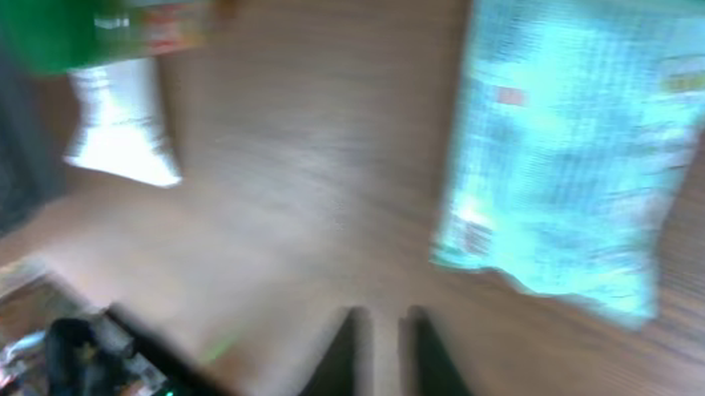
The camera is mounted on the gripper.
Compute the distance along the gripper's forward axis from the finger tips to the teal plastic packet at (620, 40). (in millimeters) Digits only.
51

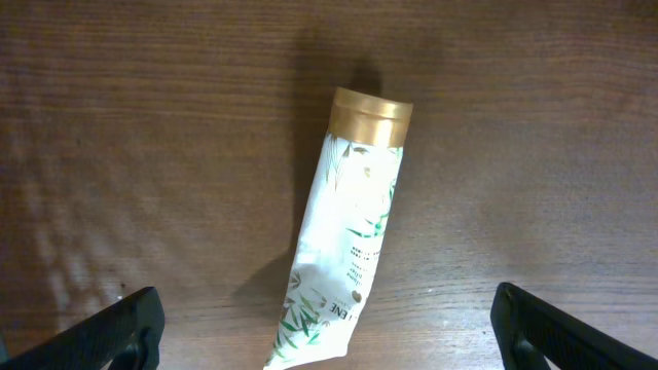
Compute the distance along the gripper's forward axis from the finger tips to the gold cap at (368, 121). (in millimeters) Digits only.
109

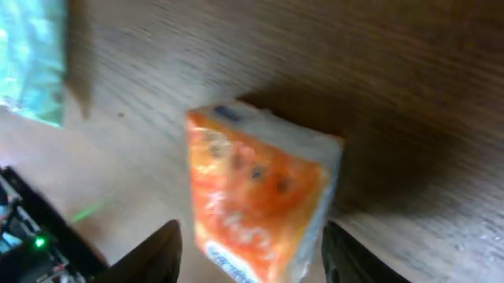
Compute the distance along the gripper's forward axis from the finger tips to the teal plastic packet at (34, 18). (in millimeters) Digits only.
74

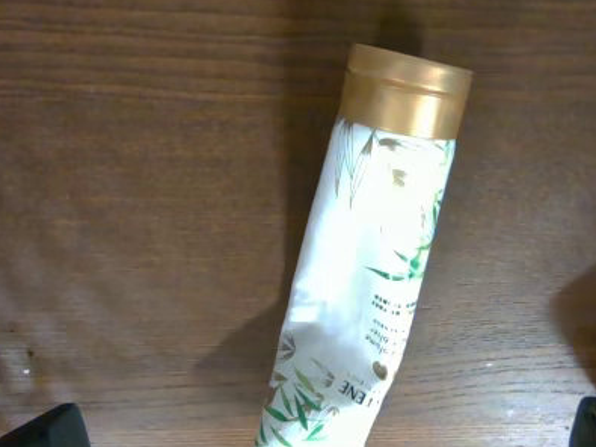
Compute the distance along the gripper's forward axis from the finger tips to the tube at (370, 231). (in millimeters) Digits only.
107

